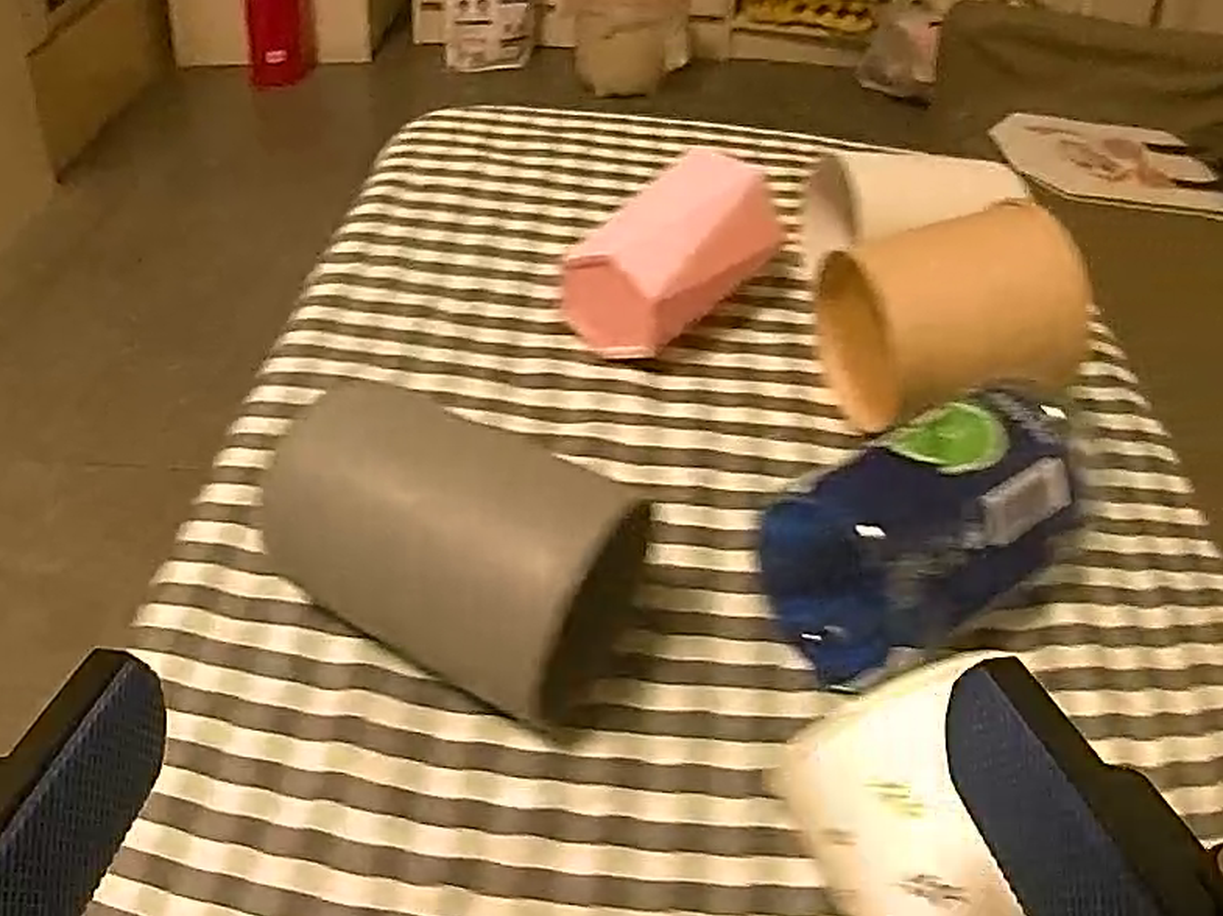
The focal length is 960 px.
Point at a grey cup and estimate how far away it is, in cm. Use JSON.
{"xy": [488, 558], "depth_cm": 23.5}
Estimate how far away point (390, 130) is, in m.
1.72
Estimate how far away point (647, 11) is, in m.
1.73
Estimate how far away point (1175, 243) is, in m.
0.92
